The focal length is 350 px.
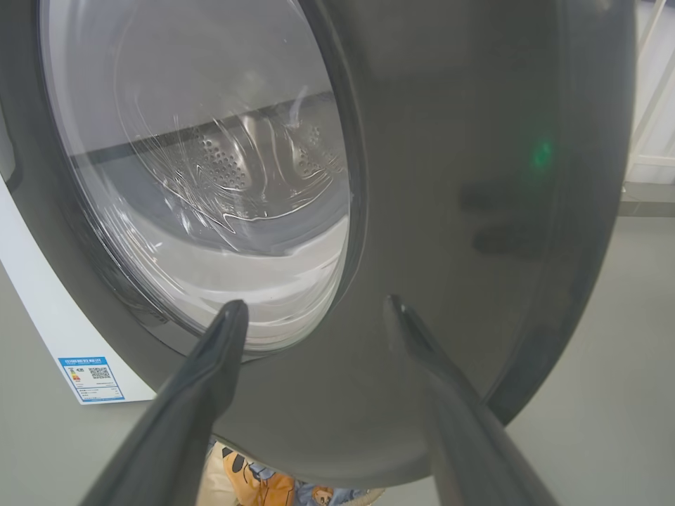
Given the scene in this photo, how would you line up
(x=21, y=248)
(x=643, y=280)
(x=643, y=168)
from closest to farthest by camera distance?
(x=21, y=248)
(x=643, y=280)
(x=643, y=168)

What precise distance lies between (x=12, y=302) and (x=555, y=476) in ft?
3.507

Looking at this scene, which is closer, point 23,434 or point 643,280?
point 23,434

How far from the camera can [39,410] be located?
20.58 inches

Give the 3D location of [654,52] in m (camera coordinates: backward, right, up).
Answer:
(-1.091, 1.036, 0.655)

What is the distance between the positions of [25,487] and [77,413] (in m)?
0.113

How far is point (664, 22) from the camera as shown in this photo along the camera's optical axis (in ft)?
3.421

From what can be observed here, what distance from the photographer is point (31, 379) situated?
56.5cm

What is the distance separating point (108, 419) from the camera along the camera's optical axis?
1.726 ft

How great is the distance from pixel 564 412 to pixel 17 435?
2.892 feet

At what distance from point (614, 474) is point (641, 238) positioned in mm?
1001

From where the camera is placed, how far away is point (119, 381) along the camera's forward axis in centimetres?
50.5

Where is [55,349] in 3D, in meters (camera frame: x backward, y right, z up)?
(-0.454, -0.385, -0.133)

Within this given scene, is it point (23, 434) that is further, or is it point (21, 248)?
point (23, 434)

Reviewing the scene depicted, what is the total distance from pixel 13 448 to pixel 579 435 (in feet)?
2.865

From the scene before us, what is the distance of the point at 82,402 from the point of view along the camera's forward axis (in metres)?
0.519

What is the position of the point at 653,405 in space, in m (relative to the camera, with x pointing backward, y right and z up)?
(-0.634, 0.578, -0.280)

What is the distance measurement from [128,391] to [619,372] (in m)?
0.900

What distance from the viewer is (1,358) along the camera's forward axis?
0.592m

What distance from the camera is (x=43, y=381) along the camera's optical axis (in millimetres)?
565

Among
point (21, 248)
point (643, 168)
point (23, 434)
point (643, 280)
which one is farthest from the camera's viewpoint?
point (643, 168)

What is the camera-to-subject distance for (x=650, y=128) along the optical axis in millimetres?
1227
